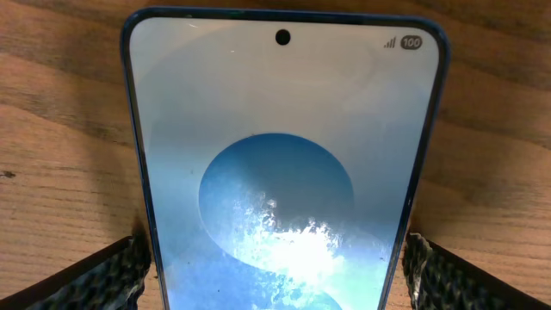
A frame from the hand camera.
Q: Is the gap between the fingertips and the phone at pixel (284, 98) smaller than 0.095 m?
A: Yes.
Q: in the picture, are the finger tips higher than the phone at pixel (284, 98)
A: No.
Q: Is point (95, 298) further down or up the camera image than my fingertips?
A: Down.
